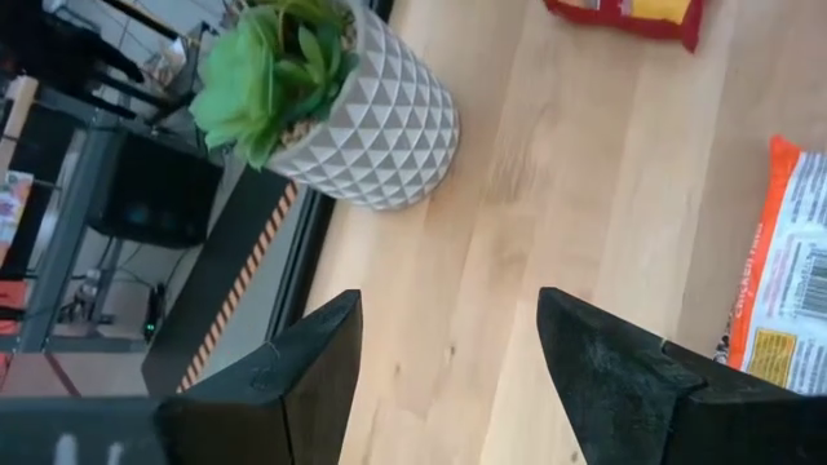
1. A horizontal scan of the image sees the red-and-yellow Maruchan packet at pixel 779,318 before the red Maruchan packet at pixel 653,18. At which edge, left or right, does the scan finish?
left
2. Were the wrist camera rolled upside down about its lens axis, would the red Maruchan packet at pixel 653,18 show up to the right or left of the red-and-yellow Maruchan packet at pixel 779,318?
right
